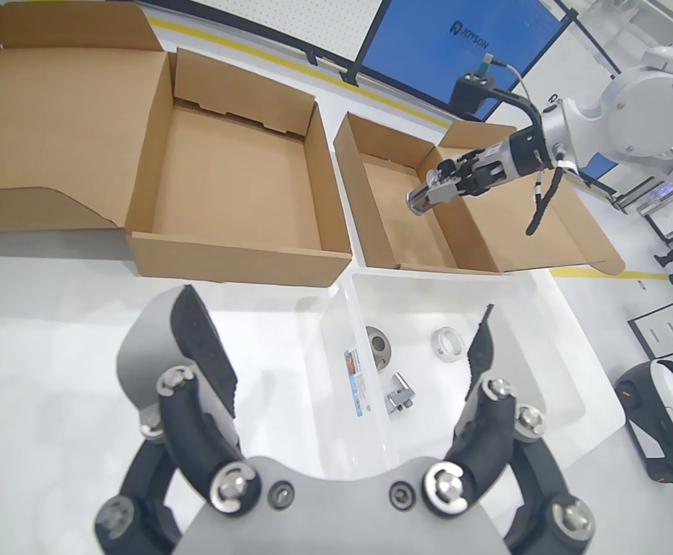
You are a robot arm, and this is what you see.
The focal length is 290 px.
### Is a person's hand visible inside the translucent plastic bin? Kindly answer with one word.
No

### Give the depth of the small bracket at (400,392) relative to the camera. (Unit: cm)
Around 33.1 centimetres.

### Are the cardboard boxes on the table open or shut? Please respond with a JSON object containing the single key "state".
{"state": "open"}

### Determine the distance from the spot at (630,288) to the small bracket at (400,392). (Unit: cm)
Around 328.1 centimetres.

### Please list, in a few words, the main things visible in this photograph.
Cardboard boxes, plastic bin, metal parts, robot arm, gripper, blue screen

